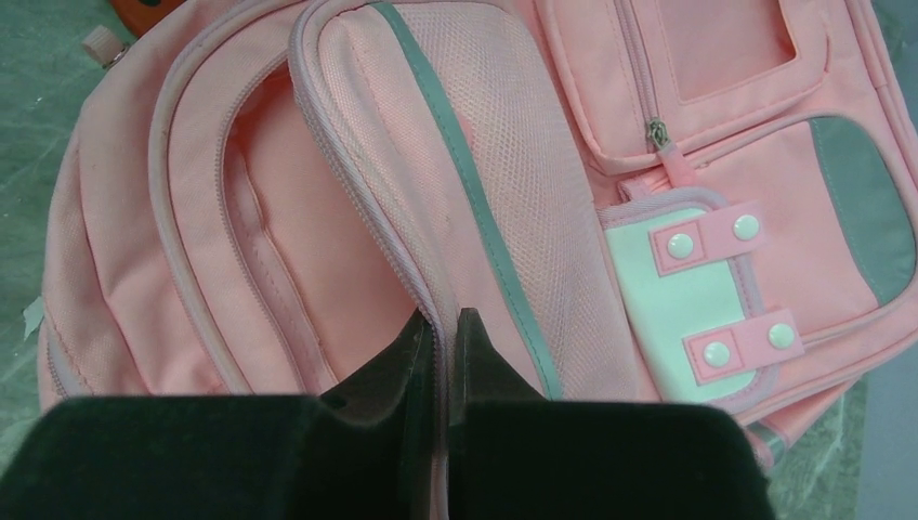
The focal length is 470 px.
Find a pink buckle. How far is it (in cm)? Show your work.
Location: (753, 343)
Opposite edges: (690, 362), (796, 331)
Apparent size = √((796 − 690)² + (362 − 331)²) = 110 px
Actual size ≈ 5.5 cm
Depth = focal length × actual size ÷ apparent size = 470 × 5.5 ÷ 110 = 23.5 cm
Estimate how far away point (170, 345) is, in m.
0.177
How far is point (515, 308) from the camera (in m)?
0.164
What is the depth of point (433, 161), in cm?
15.0
